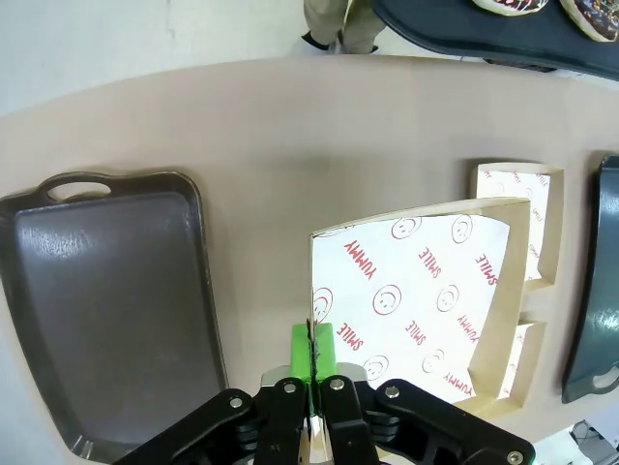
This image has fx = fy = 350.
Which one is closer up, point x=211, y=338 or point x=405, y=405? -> point x=405, y=405
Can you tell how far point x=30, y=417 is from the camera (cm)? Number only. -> 38.3
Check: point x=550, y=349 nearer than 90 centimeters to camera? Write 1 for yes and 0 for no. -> 1
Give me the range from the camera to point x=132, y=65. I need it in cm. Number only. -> 103.3
